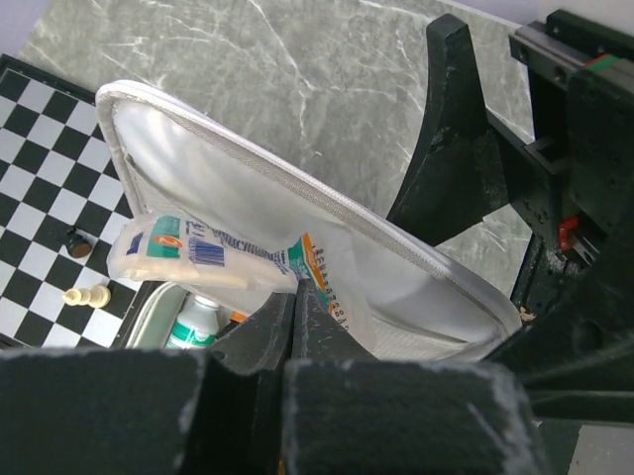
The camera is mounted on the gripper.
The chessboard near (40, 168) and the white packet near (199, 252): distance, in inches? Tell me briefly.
The Euclidean distance from the chessboard near (40, 168) to the white packet near (199, 252) measures 17.9 inches.
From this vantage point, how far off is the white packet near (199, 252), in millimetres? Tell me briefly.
The z-distance from the camera to the white packet near (199, 252) is 131 millimetres.
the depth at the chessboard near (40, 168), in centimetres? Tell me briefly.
The z-distance from the camera to the chessboard near (40, 168) is 46.5 centimetres.
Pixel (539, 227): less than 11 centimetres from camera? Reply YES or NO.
NO.
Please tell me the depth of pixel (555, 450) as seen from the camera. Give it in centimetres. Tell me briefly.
Pixel (555, 450) sits 42.5 centimetres from the camera.
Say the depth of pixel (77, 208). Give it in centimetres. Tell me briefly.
From where the picture was taken, pixel (77, 208) is about 45.7 centimetres away.
